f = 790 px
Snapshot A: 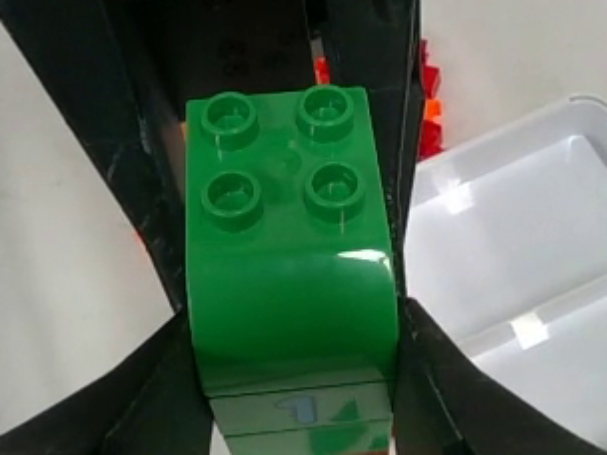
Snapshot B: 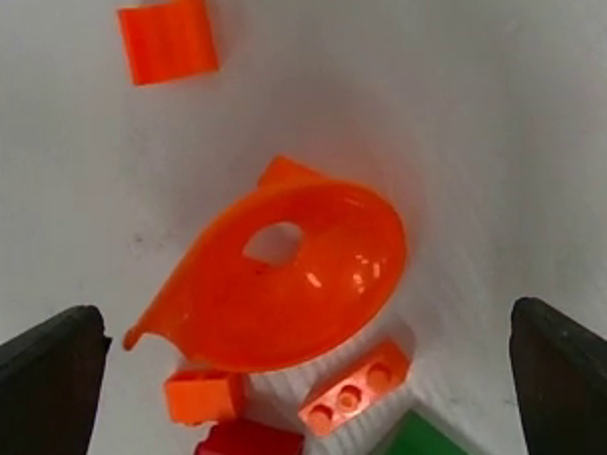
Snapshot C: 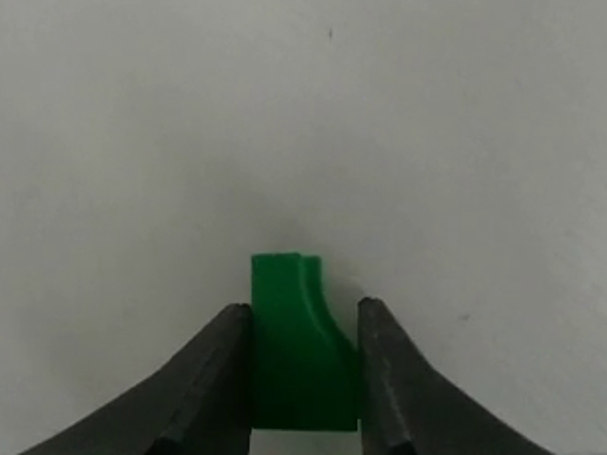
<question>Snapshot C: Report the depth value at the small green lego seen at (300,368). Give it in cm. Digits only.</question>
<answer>13.8</answer>
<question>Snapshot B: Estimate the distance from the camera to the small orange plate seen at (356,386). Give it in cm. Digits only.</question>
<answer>16.3</answer>
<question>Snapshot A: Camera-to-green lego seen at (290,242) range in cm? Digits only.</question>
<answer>12.3</answer>
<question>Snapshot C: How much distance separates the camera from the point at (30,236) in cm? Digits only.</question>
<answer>17.4</answer>
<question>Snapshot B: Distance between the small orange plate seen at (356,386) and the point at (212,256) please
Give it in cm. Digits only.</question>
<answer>4.3</answer>
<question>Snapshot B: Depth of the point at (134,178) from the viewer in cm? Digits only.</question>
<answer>17.5</answer>
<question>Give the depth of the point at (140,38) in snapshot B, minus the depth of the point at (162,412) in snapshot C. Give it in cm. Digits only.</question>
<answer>6.6</answer>
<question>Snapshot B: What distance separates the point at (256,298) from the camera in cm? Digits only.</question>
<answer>16.1</answer>
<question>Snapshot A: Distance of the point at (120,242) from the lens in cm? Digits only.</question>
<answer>52.3</answer>
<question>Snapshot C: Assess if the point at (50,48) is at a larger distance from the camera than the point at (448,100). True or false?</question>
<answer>true</answer>
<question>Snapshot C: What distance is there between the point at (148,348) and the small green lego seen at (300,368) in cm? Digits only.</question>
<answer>4.1</answer>
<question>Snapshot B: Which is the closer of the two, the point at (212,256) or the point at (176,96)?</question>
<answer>point at (212,256)</answer>
